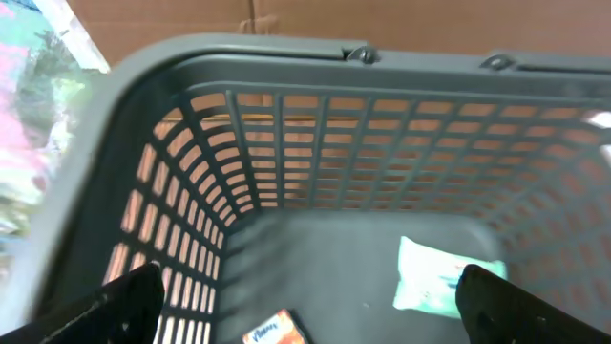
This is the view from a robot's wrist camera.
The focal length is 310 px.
Could you estimate how far the tissue pack at 439,277 is from the fingertips of the gripper (cm)? Leave out the unit.

32.7

